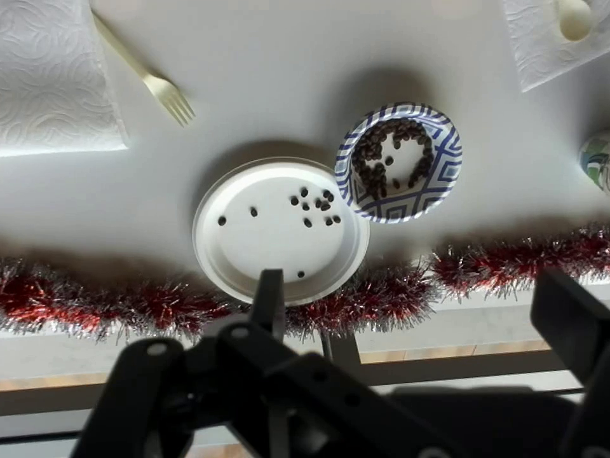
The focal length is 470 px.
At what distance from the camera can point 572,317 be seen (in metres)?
0.132

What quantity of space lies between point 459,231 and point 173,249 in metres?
0.389

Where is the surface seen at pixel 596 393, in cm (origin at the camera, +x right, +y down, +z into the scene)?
(5.4, 3.0, 8.4)

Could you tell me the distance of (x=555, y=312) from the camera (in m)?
0.143

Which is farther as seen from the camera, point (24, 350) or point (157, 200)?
point (24, 350)

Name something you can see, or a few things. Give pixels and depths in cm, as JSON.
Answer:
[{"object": "bowl", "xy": [445, 156], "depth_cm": 54.9}, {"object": "fork", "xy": [159, 86], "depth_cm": 49.8}, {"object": "tinsel garland", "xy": [503, 264], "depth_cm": 63.9}, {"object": "folded napkin", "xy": [9, 76], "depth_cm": 48.3}, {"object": "white plate", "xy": [262, 245], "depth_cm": 61.9}]

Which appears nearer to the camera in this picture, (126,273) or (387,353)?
(126,273)

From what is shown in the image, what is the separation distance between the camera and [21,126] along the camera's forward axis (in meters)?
0.508

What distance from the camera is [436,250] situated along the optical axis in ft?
2.140

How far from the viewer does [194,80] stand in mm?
504

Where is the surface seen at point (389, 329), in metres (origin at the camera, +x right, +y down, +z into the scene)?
(0.117, 0.139, 0.642)

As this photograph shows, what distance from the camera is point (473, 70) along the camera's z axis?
0.520 metres

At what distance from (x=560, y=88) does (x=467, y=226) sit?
8.01 inches

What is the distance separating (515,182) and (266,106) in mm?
338

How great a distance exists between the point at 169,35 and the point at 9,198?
277 millimetres

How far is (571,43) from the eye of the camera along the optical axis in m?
0.511

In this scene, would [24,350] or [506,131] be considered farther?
[24,350]

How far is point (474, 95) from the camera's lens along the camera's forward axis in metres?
0.536
